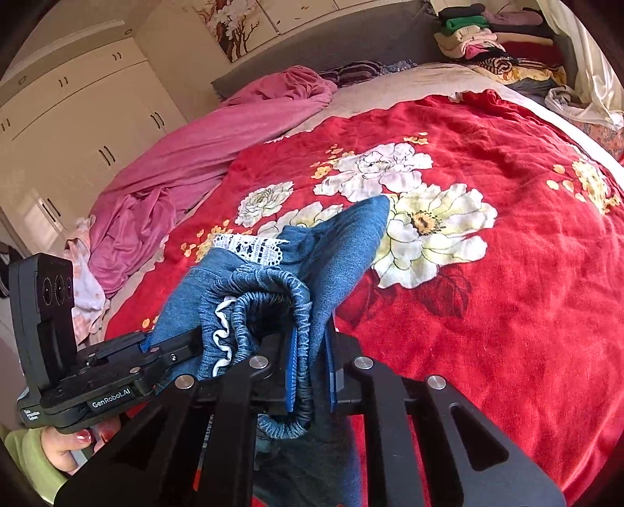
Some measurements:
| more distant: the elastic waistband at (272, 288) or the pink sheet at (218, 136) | The pink sheet. |
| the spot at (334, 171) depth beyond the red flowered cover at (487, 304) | 21.9 centimetres. |
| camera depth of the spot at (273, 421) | 8.3 centimetres. |
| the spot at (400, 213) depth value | 23.6 centimetres. |
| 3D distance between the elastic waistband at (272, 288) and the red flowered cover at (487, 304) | 14.3 centimetres. |
